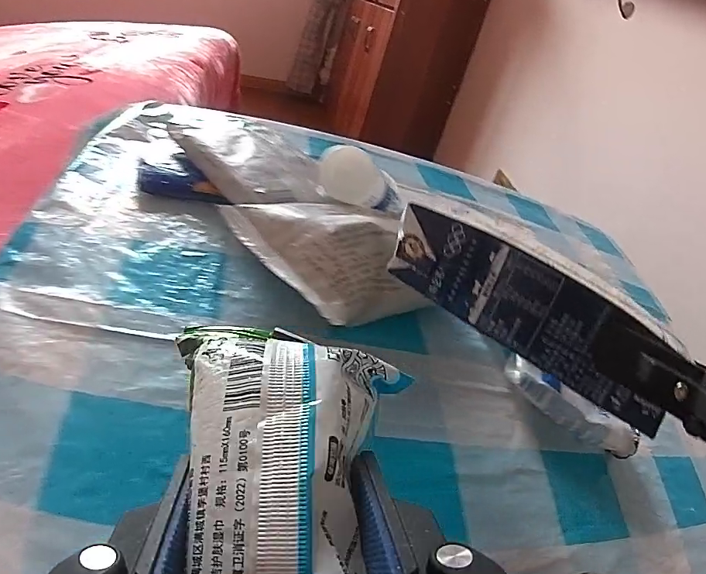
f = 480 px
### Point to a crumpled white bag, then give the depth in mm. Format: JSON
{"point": [323, 252], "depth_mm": 229}

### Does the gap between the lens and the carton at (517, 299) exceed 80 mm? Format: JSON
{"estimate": true}

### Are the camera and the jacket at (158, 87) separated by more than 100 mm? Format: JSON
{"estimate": null}

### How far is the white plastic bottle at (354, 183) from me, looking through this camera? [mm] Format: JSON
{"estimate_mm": 295}

